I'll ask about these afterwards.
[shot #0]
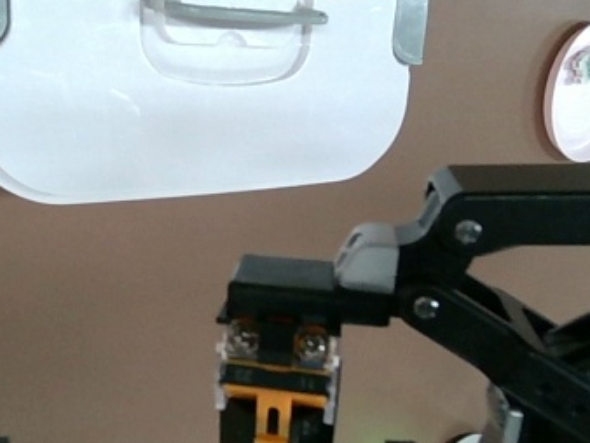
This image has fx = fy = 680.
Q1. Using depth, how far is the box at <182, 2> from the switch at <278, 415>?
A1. approximately 295mm

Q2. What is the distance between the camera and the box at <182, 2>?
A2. approximately 391mm

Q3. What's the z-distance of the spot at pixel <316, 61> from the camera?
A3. approximately 462mm

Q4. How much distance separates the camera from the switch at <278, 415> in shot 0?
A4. approximately 162mm

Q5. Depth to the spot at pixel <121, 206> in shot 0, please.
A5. approximately 567mm

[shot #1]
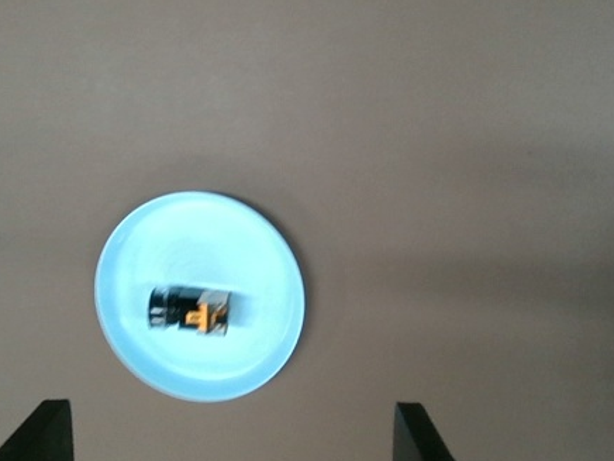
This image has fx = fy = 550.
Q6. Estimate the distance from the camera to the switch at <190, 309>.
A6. approximately 447mm

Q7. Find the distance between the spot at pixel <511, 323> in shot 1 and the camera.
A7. approximately 454mm

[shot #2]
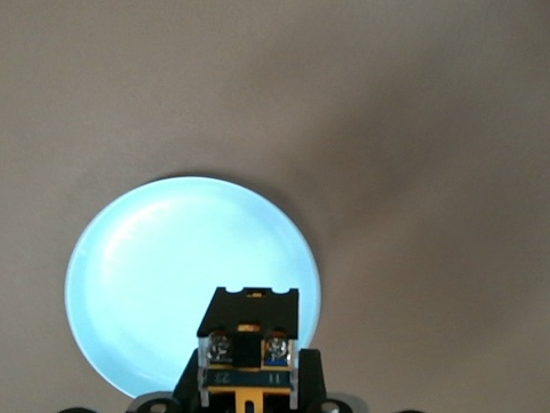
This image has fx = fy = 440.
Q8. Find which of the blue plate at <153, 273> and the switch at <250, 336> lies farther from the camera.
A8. the blue plate

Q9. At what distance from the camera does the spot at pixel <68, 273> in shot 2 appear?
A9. approximately 316mm

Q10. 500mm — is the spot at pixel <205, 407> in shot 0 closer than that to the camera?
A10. no

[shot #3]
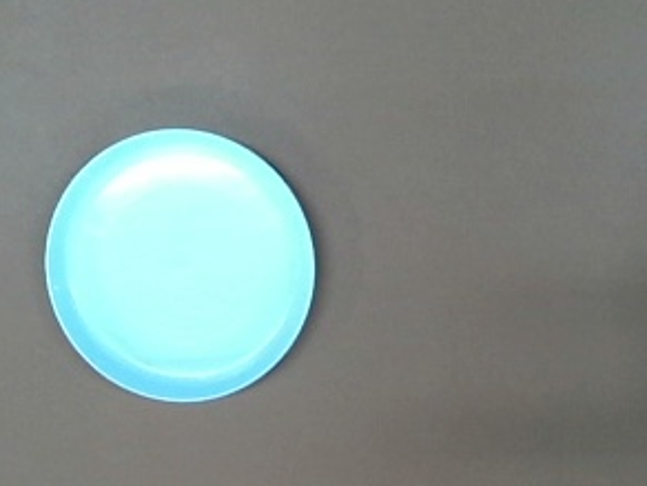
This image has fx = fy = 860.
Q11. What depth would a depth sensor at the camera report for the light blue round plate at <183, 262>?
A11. approximately 595mm

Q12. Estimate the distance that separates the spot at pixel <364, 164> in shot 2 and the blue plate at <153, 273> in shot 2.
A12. approximately 179mm

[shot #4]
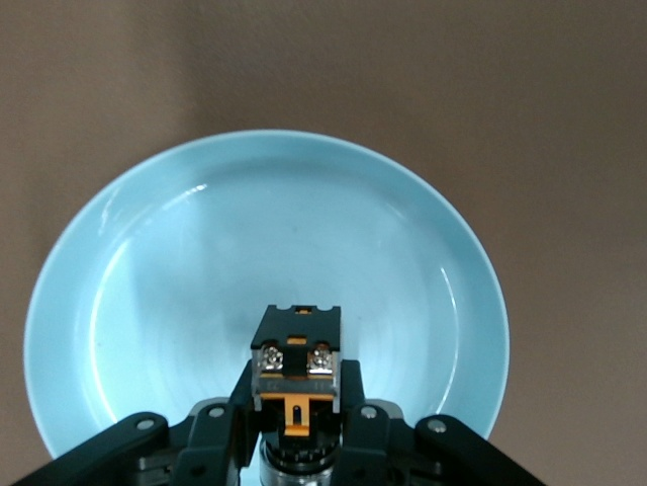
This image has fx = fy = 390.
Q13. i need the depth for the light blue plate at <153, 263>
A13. approximately 152mm

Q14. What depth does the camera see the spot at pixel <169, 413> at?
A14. approximately 166mm

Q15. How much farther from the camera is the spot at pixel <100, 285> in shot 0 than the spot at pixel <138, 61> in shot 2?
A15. 264mm

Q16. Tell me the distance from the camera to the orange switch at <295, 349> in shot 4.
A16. approximately 115mm

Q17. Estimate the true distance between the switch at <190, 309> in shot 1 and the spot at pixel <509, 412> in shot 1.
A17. approximately 279mm

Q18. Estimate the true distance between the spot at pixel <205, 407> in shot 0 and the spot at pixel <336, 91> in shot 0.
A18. approximately 366mm

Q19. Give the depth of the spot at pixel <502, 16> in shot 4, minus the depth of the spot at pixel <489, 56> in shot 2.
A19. -181mm

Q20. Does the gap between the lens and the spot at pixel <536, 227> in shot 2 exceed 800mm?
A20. no

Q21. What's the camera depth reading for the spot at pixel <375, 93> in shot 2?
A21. approximately 327mm

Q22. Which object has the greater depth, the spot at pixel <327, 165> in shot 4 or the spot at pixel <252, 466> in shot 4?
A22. the spot at pixel <252, 466> in shot 4

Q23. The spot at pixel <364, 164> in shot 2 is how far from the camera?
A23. approximately 336mm

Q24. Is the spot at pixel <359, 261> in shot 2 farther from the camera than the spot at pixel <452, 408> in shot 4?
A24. yes

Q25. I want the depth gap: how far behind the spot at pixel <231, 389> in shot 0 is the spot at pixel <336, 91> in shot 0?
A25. approximately 319mm

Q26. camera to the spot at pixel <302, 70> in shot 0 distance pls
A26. approximately 456mm

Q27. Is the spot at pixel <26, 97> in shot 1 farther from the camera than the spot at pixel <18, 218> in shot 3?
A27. no

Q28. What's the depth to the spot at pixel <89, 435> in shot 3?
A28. approximately 611mm

